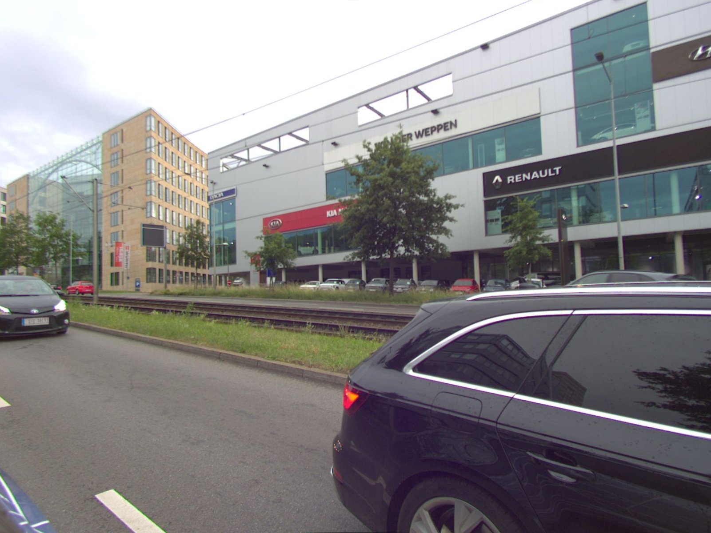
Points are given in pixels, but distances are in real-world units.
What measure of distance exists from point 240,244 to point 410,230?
33.9 meters

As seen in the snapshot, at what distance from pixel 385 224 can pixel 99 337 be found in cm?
1847

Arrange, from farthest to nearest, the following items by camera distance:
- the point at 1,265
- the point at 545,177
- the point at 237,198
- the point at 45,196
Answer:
the point at 1,265 → the point at 237,198 → the point at 545,177 → the point at 45,196

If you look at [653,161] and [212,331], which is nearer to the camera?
[212,331]

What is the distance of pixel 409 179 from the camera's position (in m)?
27.0

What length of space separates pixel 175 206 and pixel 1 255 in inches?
1118

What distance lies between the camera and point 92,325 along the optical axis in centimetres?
1247

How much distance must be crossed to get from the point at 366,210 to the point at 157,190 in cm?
5631

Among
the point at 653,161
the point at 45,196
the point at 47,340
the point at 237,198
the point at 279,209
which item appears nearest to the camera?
the point at 47,340

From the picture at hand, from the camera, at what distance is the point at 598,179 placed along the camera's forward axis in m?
31.2

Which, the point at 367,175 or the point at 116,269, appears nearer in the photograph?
the point at 367,175

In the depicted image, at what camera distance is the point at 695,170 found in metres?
27.8

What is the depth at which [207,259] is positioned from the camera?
46.5m

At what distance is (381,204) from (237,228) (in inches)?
1183

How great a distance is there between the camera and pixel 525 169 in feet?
113

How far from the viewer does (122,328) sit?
37.3ft

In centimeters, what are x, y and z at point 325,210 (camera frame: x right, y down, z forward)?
(-325, -579, 4747)

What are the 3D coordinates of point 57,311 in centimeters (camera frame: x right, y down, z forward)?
(-757, 111, 1127)

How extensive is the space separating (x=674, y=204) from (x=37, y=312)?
3378 centimetres

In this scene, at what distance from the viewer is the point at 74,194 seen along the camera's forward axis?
84.0 ft

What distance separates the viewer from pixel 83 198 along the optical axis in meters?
27.1

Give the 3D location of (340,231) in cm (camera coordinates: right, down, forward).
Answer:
(-102, -234, 3063)

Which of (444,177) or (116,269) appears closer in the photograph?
(444,177)
